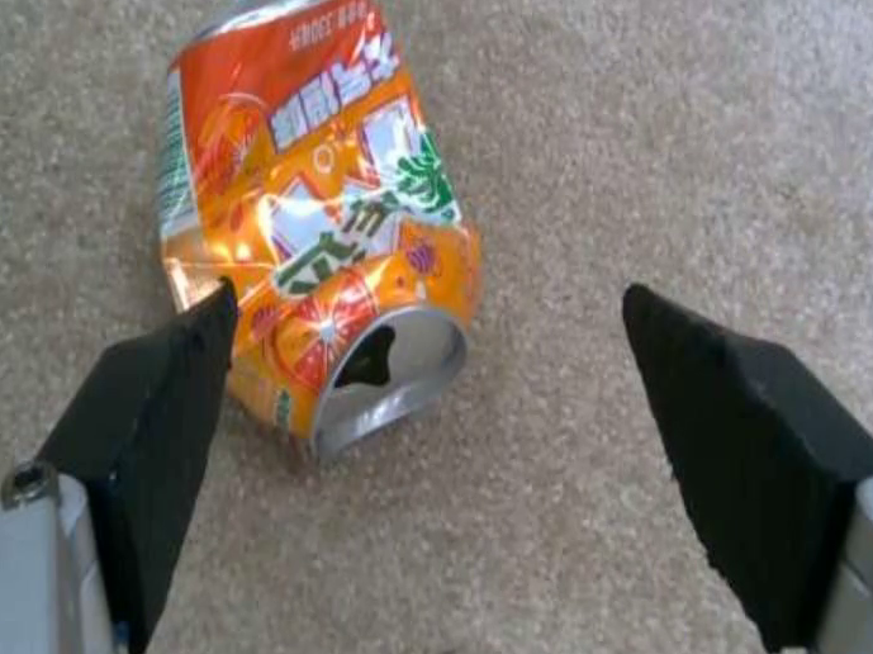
the crushed orange can near (317, 213) est. width:
8.5 cm
